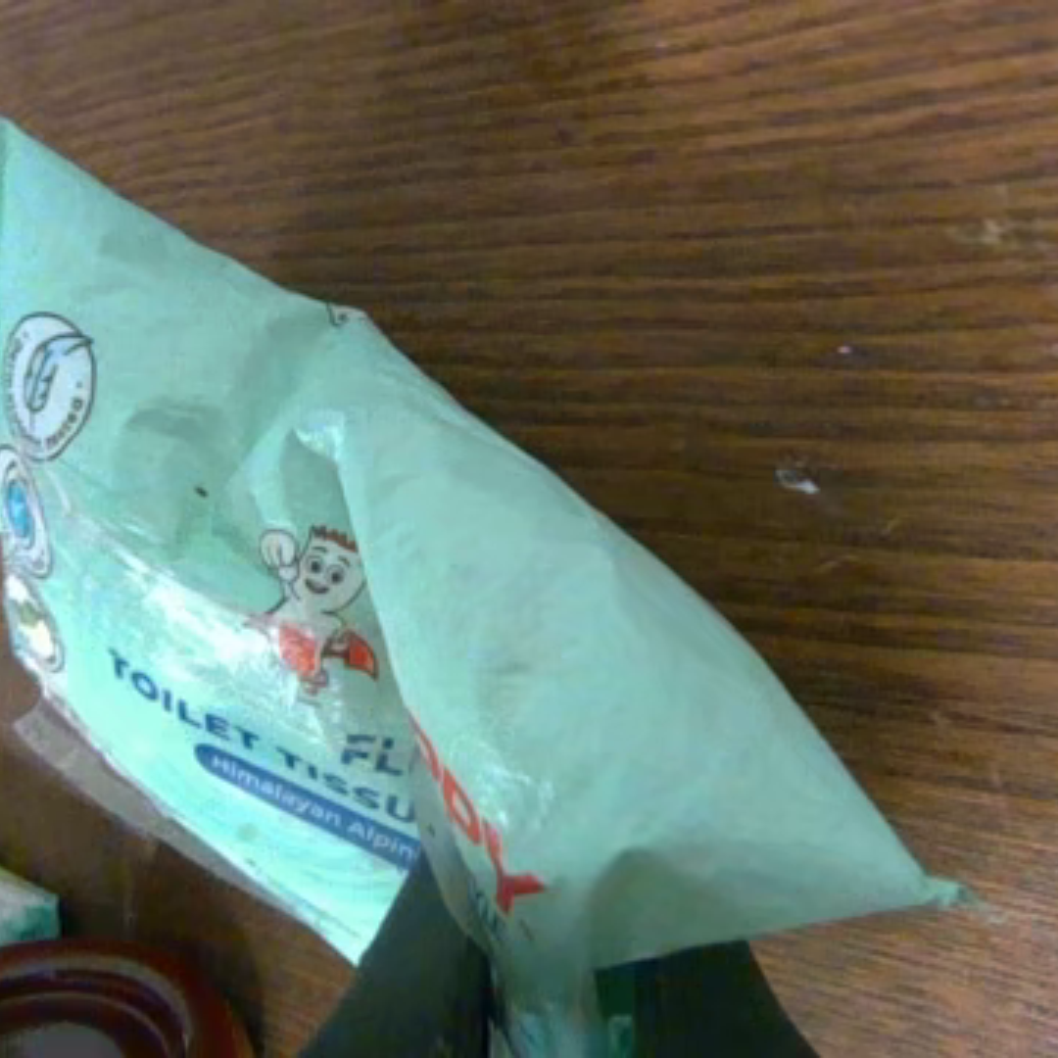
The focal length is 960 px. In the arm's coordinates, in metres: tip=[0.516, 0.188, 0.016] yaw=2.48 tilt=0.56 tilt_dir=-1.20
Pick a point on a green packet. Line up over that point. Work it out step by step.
Green packet: pixel (480, 627)
Where the gripper would land: (644, 788)
Error right in the picture ≈ 0.003 m
Error up in the picture ≈ 0.030 m
Picture right, in the arm's axes = (cos(yaw), sin(yaw)) = (cos(2.48), sin(2.48)) = (-0.789, 0.614)
Picture up, in the arm's axes = (-sin(yaw), cos(yaw)) = (-0.614, -0.789)
Move = error right × picture right + error up × picture up = 0.003 × (-0.789, 0.614) + 0.030 × (-0.614, -0.789) = (-0.021, -0.022) m
New position = tip + move = (0.516, 0.188) + (-0.021, -0.022) = (0.495, 0.166) m
Distance to move = √((-0.021)² + (-0.022)²) = 0.030 m
Already lined up (within 0.02 m)? 0.030 ≥ 0.02, so no
